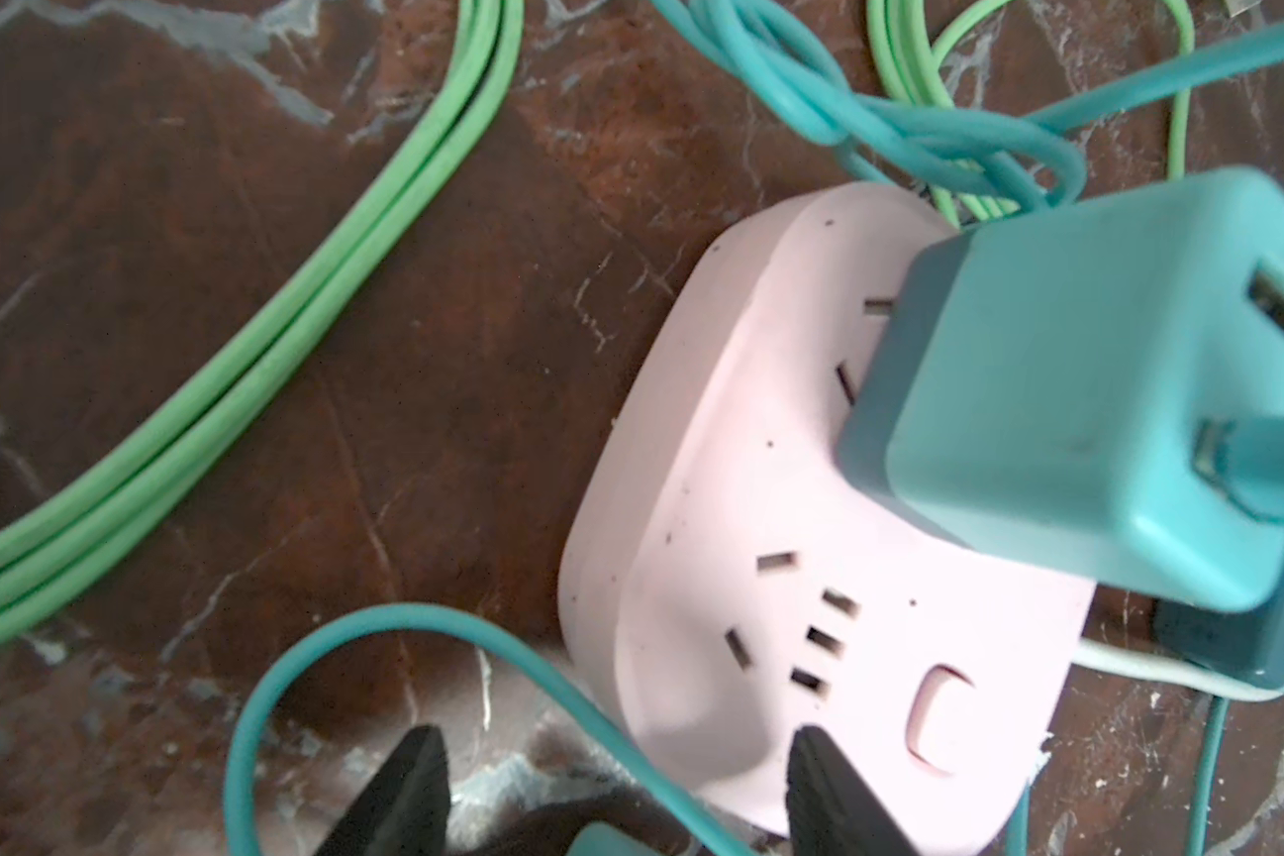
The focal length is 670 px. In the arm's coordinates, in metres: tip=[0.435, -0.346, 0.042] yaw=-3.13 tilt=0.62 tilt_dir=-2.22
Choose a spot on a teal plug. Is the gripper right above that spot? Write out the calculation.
Teal plug: pixel (1091, 392)
Where the gripper would land: (582, 733)
Offset right in the picture ≈ 0.037 m
Offset up in the picture ≈ 0.050 m
Picture right, in the arm's axes = (cos(yaw), sin(yaw)) = (cos(-3.13), sin(-3.13)) = (-1.000, -0.012)
Picture up, in the arm's axes = (-sin(yaw), cos(yaw)) = (0.012, -1.000)
Move = offset right · picture right + offset up · picture up = 0.037 · (-1.000, -0.012) + 0.050 · (0.012, -1.000) = (-0.036, -0.050) m
Goal = tip + move = (0.435, -0.346) + (-0.036, -0.050) = (0.399, -0.396) m
Length of the move = √((-0.036)² + (-0.050)²) = 0.062 m
Lined up (within 0.02 m)? 0.062 ≥ 0.02, so no
